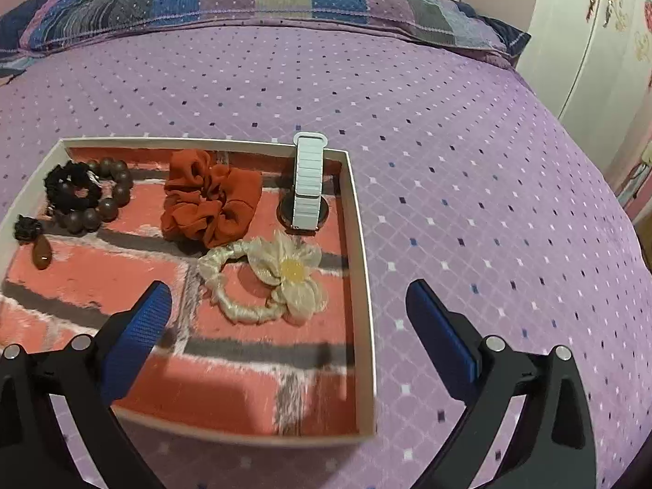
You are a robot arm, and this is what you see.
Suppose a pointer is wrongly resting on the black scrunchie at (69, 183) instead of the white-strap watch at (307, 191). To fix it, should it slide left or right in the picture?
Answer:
right
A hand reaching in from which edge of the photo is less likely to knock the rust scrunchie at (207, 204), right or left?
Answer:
right
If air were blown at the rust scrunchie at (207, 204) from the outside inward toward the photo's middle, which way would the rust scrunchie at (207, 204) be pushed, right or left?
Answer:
right
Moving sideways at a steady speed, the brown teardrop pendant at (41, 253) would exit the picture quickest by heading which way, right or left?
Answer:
left
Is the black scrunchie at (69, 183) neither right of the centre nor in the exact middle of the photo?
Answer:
yes
